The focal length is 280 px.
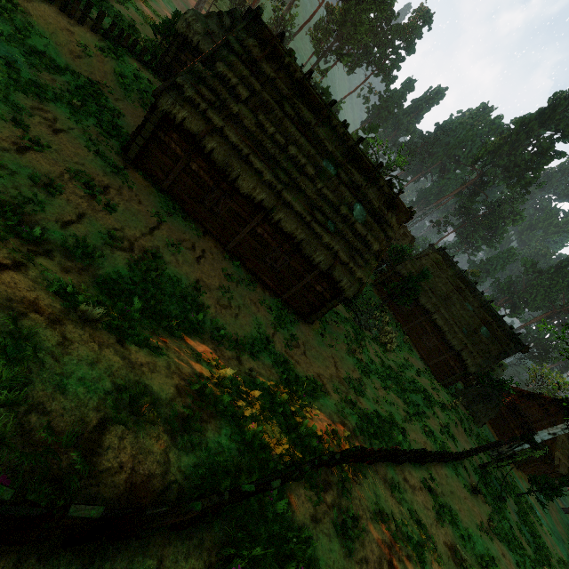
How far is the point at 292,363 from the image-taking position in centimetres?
1173

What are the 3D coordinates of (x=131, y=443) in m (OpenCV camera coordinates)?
(-2.14, 2.21, 3.97)

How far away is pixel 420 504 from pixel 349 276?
31.2ft

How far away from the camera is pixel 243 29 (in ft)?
40.9

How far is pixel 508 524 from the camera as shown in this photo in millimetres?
14930

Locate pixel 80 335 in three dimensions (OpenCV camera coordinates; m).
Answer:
(-3.23, 0.81, 4.50)

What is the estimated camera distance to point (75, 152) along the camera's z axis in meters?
10.4

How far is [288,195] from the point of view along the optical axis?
12992 mm

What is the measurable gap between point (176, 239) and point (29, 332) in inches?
340

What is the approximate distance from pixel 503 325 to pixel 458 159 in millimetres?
67215

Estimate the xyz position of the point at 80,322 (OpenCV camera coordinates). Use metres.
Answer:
(-3.49, 0.65, 4.86)

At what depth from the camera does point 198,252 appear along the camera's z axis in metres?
12.4

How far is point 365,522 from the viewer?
755 centimetres

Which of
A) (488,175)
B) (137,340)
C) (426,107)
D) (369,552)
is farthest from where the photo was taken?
(426,107)

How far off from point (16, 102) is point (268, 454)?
45.0 feet

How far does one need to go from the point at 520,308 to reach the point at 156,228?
85959 millimetres

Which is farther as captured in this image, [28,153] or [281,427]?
[28,153]

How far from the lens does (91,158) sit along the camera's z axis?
1088 centimetres

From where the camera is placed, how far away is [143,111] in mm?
16531

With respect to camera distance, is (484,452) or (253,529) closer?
(253,529)

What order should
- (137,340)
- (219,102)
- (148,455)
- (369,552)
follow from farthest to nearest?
(219,102)
(369,552)
(137,340)
(148,455)

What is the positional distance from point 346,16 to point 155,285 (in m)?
69.2

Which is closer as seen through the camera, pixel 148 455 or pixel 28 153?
pixel 148 455
